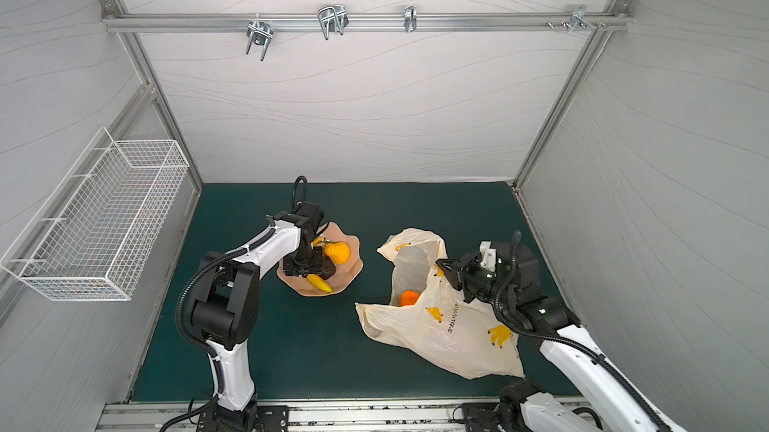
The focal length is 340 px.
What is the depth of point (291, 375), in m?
0.792
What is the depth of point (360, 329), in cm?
79.1
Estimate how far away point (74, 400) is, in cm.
68.8
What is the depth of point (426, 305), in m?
0.720
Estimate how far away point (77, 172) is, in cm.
70.9
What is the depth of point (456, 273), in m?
0.686
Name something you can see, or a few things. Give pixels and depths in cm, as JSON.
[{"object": "white wire basket", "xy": [96, 234], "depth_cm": 70.2}]
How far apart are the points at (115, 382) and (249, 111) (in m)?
0.803
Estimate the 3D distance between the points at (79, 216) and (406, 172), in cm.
96.4
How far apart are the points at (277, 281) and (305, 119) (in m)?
0.512
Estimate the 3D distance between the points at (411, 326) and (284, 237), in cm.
33.5
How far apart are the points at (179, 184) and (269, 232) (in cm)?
29.8
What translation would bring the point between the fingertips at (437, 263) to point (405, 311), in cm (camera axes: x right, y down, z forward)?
-8.9, 9.0, -7.4
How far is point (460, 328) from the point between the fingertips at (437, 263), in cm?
14.8
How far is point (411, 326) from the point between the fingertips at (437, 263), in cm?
15.9
